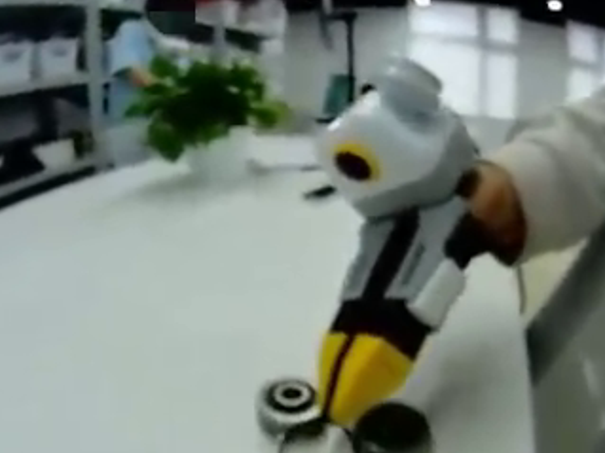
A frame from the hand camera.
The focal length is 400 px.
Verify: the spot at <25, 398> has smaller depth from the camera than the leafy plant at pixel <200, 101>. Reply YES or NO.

YES.

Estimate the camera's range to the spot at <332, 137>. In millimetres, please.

221 millimetres.

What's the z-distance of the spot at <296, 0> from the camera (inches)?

177.6 inches.

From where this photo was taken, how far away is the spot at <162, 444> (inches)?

7.7 inches.

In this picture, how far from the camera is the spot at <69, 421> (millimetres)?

208 millimetres.

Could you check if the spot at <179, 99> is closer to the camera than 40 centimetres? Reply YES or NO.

NO.

